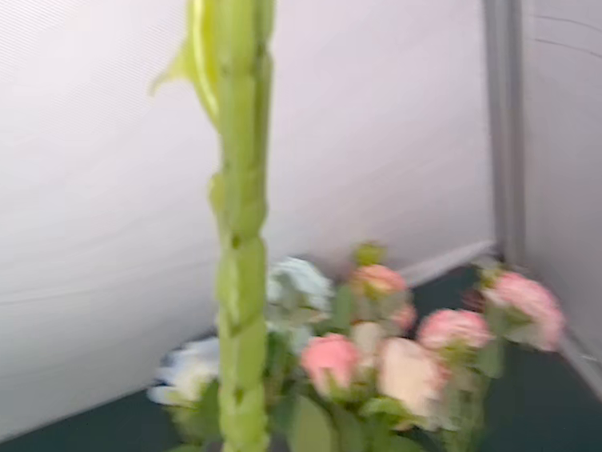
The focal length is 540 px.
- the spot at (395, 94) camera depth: 59.4 centimeters.
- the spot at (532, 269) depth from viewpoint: 70.3 centimeters.
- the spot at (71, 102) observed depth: 48.4 centimeters.
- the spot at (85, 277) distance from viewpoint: 57.8 centimeters.
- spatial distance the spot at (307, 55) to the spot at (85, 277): 32.8 centimeters.
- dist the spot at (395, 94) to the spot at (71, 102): 33.9 centimeters.
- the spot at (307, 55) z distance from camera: 54.1 centimeters.
